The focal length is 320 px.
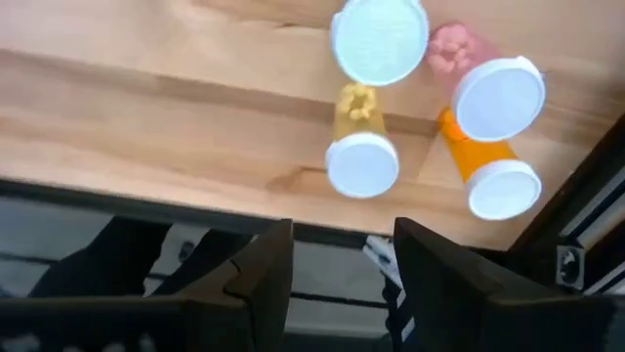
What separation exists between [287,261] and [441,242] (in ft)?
0.139

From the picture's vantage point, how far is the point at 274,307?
0.250 ft

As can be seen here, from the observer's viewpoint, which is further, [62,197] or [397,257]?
[62,197]

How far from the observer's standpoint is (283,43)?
153 millimetres

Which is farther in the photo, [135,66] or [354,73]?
[135,66]

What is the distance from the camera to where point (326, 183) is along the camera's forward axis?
0.683ft

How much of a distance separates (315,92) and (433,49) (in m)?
0.061

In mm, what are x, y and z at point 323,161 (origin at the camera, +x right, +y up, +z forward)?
(3, 9, 197)

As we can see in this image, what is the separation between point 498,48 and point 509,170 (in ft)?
0.235

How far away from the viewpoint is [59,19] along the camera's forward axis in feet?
0.487

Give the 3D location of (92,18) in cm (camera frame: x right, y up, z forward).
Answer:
(-10.7, 7.4, 14.8)

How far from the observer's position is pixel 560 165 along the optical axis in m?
0.190

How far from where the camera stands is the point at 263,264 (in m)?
0.071

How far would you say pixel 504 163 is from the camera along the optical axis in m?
0.117

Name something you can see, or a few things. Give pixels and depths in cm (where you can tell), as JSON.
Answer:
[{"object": "orange bottle", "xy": [485, 166], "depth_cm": 12.1}, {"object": "yellow bottle", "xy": [358, 142]}]

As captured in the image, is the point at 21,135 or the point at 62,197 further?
the point at 62,197

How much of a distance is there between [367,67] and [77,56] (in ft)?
0.508

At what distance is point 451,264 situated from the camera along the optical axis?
0.071m
